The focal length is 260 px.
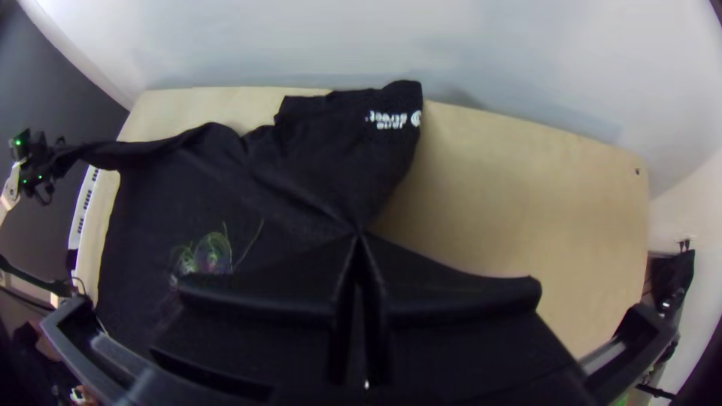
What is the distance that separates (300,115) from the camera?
270 millimetres

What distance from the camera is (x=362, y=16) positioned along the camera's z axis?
24.5 cm

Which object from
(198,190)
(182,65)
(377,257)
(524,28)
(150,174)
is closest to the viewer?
(377,257)

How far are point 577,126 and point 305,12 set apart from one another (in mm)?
381

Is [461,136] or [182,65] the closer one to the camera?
[461,136]

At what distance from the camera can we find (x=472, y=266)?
18.7cm

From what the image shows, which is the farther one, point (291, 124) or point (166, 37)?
point (166, 37)

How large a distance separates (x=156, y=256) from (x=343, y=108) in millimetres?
339

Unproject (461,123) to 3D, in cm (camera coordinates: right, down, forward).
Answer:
(9.9, -4.8, 24.0)

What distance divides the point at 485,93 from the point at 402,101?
0.404 ft

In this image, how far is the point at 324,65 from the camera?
1.119 ft

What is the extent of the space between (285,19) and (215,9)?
0.404 ft

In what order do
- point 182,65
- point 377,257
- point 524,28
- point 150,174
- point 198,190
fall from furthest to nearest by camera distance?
point 182,65 > point 150,174 > point 198,190 > point 524,28 > point 377,257

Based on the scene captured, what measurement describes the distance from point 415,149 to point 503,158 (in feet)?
0.279

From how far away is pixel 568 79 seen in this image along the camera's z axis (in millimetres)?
205

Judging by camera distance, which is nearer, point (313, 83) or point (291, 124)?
point (291, 124)

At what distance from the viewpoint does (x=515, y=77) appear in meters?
0.243

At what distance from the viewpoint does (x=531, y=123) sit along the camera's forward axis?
0.715 ft

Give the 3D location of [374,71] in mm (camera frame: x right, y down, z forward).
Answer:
(18, -133, 320)

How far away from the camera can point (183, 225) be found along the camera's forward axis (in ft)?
0.919

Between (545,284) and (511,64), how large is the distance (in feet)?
0.734

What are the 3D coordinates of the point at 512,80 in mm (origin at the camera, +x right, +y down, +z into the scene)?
(174, -106, 248)

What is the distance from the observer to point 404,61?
0.287 metres
